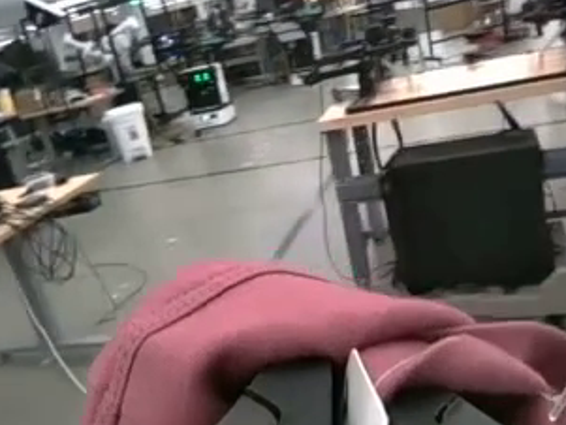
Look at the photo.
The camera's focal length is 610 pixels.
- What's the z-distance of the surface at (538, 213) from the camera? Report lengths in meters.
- 2.244 meters
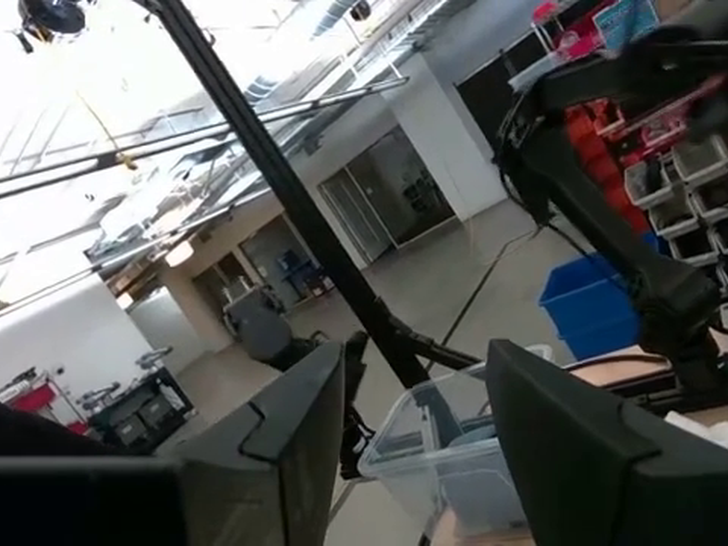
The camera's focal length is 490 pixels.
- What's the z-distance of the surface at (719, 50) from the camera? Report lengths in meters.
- 0.353 meters
